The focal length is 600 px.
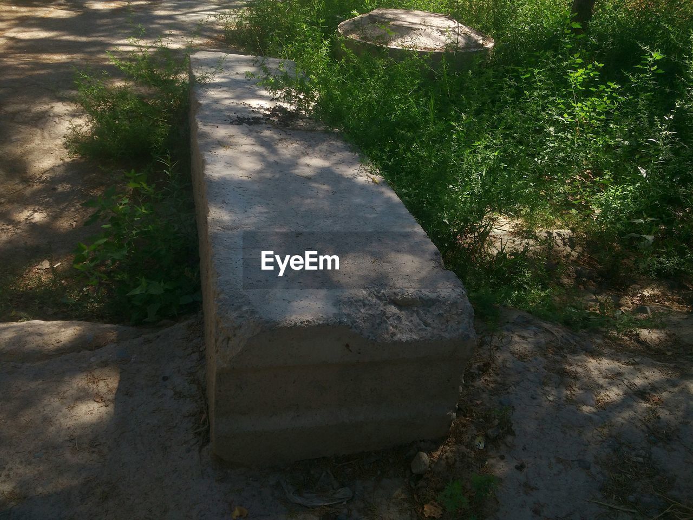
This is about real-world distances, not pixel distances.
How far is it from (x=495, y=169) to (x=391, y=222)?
55.8 inches

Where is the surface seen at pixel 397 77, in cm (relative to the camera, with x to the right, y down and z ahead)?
(37, -134, 439)

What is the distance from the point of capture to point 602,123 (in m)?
4.56

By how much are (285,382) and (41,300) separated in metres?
1.97

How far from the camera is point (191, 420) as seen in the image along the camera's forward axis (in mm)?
2393

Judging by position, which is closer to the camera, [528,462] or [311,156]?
[528,462]

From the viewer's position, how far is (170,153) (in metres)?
4.47

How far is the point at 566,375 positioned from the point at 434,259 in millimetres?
796

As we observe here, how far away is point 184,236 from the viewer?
3490mm

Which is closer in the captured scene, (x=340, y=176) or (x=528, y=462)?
(x=528, y=462)

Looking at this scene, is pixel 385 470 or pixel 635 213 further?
pixel 635 213

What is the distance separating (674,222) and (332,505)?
3120 millimetres

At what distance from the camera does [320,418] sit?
2.20 meters

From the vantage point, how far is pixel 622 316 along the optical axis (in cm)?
316

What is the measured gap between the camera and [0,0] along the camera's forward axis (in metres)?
7.58

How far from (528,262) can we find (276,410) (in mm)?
2060

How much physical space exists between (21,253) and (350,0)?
15.7 feet

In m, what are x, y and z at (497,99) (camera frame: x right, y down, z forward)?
(1.34, -1.42, 5.32)

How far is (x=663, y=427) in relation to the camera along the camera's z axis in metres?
2.38

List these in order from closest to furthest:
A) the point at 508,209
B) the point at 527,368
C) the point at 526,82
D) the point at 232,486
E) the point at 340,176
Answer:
the point at 232,486 → the point at 527,368 → the point at 340,176 → the point at 508,209 → the point at 526,82

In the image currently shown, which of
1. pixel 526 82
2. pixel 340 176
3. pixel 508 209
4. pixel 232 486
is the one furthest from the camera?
pixel 526 82

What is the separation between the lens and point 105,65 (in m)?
5.86

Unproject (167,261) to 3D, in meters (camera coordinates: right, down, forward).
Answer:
(-0.99, 0.01, 3.30)
